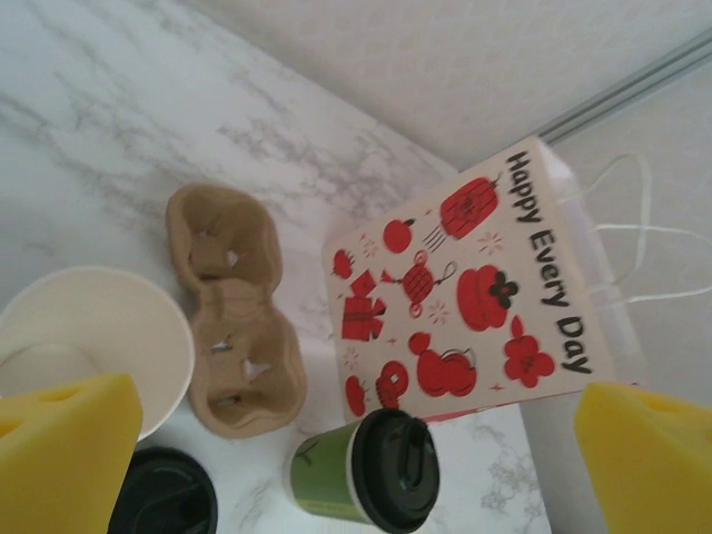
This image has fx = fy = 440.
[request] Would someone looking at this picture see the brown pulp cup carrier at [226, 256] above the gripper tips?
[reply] yes
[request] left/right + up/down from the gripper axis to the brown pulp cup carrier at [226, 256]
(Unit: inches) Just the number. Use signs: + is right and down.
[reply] [-5.1, 4.9]
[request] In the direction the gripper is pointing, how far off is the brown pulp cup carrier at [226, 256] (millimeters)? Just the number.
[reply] 296
